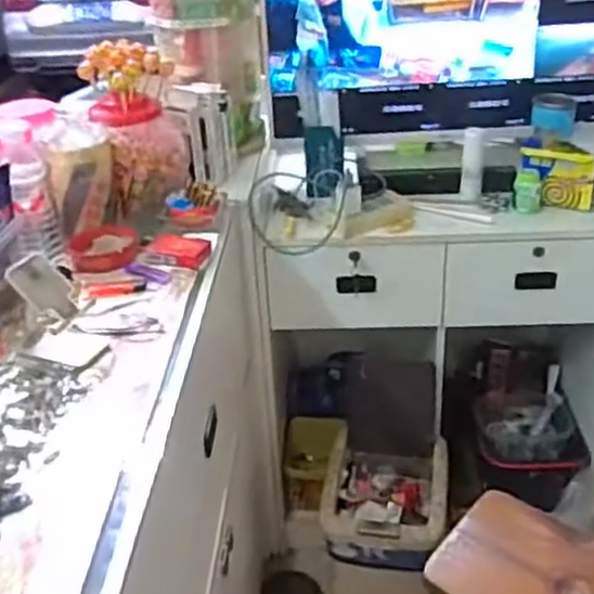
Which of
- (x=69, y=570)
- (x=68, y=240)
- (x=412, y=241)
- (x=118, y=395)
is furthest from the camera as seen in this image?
(x=412, y=241)

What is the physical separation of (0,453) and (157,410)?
0.17 meters

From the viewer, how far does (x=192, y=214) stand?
3.922ft

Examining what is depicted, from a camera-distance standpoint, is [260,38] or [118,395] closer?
[118,395]

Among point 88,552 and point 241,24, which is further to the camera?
point 241,24

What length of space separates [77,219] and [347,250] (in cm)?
49.0

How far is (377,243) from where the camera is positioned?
137.4 cm

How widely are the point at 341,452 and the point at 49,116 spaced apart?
0.84m

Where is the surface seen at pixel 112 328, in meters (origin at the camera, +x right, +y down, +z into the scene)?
(-0.242, 0.041, 0.986)

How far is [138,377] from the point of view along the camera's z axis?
2.946 feet

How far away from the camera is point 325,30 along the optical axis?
141.7 centimetres

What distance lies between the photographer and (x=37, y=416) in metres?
0.82

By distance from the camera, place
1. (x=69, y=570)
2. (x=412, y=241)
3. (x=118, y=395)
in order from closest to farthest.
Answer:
(x=69, y=570)
(x=118, y=395)
(x=412, y=241)

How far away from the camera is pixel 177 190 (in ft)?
4.14

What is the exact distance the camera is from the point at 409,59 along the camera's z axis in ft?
4.77

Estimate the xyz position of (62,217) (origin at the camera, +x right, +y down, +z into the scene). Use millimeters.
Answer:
(-367, -125, 1167)

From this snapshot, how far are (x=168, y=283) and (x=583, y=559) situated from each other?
67.0 centimetres

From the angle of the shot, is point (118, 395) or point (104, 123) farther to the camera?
point (104, 123)

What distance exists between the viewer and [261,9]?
4.591 ft

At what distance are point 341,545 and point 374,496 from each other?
0.503 ft

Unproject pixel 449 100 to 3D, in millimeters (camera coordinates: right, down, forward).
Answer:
(307, -398, 1494)

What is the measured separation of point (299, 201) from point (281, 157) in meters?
0.29

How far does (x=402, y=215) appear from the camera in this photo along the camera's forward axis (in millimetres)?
1376
